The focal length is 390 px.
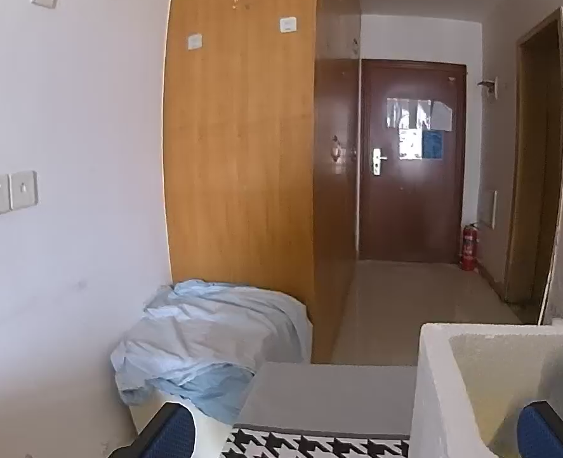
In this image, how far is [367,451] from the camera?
0.35 m

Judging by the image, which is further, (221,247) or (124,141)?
(221,247)

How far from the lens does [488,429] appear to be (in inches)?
9.77

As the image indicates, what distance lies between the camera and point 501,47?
2.72m

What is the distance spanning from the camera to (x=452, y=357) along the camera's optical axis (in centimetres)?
22.1

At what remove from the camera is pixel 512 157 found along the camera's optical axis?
8.348 feet

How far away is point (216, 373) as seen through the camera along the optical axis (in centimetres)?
100.3

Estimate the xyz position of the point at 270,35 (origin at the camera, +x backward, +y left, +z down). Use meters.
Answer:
(-1.304, 0.066, -0.704)

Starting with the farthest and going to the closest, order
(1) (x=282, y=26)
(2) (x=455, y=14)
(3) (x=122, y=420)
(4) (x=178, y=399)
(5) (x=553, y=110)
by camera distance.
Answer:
1. (2) (x=455, y=14)
2. (5) (x=553, y=110)
3. (1) (x=282, y=26)
4. (3) (x=122, y=420)
5. (4) (x=178, y=399)

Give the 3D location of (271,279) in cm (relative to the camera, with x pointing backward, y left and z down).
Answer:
(-146.7, 3.7, 19.0)

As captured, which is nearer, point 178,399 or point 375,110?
point 178,399

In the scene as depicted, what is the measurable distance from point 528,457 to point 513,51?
10.657 feet

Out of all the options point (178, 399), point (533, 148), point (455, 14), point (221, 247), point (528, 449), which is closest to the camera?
point (528, 449)

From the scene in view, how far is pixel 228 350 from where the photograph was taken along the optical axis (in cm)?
107.0

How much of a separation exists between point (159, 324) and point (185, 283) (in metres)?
0.28

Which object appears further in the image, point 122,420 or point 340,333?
point 340,333

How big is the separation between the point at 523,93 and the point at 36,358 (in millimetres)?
3028

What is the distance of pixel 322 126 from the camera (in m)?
1.52

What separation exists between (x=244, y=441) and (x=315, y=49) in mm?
1284

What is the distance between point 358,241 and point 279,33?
283.5 centimetres

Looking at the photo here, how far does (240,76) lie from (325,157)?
500mm

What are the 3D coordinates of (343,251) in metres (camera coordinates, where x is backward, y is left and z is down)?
(-2.462, -0.395, 0.141)

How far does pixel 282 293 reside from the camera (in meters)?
1.41
